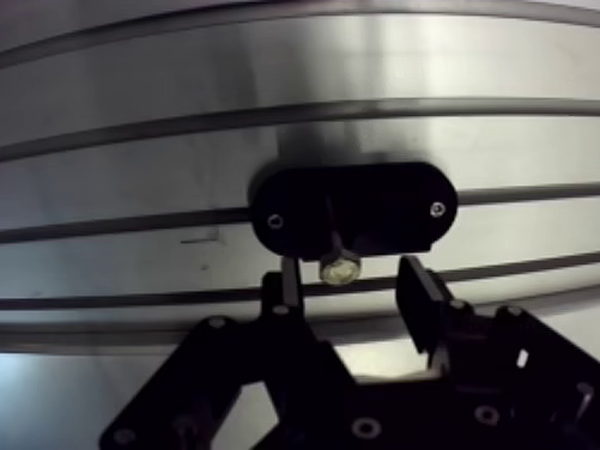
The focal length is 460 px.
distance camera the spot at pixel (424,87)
205 mm
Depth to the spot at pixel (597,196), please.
238 mm
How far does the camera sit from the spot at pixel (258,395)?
283 mm
